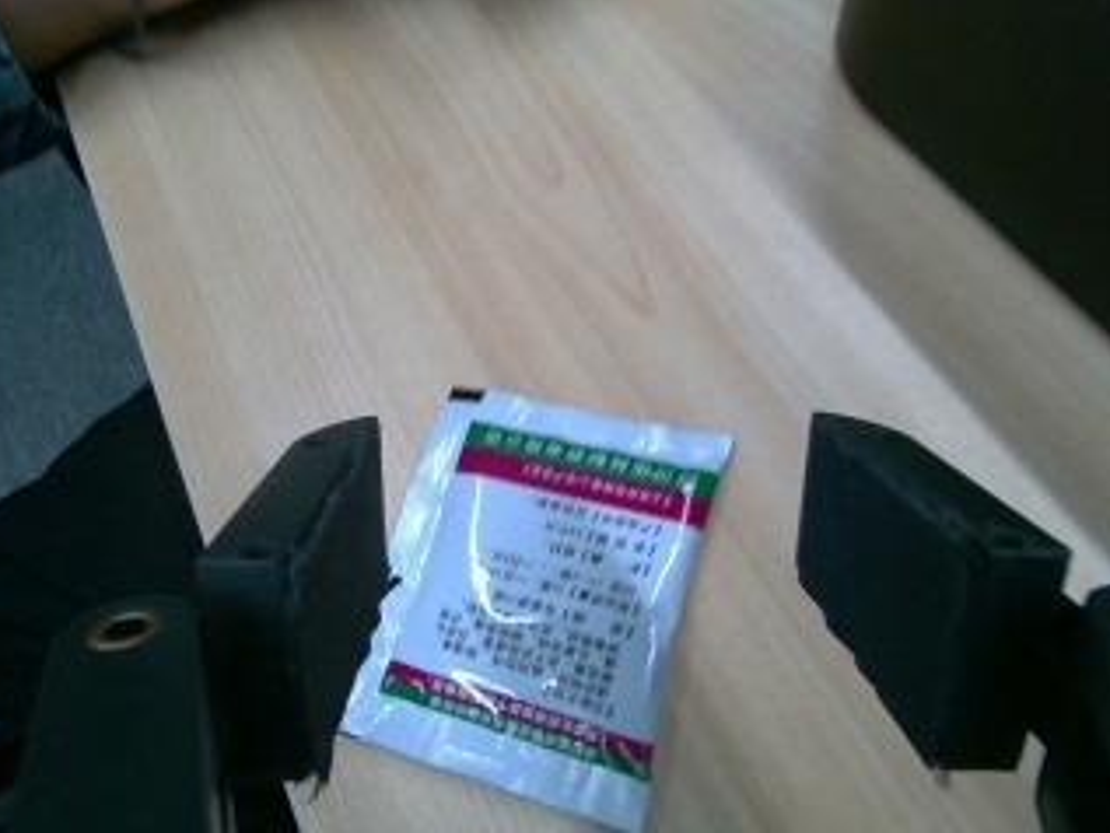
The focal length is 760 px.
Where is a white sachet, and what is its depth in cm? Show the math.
Pixel: (540, 586)
Endpoints: (491, 782), (577, 410)
Apparent size = sqrt((577 - 491)**2 + (782 - 410)**2) = 382 px
Actual size ~ 8.2 cm
Depth = focal length * actual size / apparent size = 760 * 8.2 / 382 = 16.3 cm
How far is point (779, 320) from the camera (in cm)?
18.1
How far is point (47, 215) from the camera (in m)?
1.186
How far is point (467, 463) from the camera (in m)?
0.180
